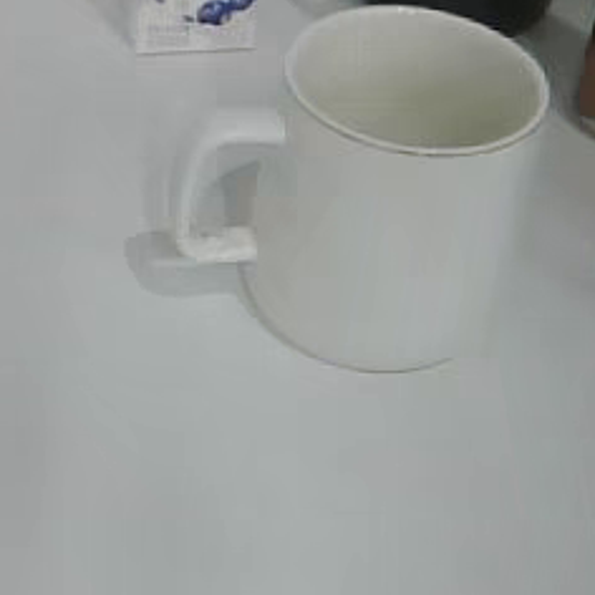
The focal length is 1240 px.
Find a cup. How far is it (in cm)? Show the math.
Position in the image: (392, 200)
Endpoints: (297, 345), (414, 9)
Size in pixels = √((414 - 297)² + (345 - 9)²) = 356 px
True size ≈ 11.5 cm
Depth = focal length · true size / size in pixels = 1240 · 11.5 / 356 = 40.1 cm
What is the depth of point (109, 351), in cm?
41.2
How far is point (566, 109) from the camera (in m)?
0.528
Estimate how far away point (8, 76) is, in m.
0.519
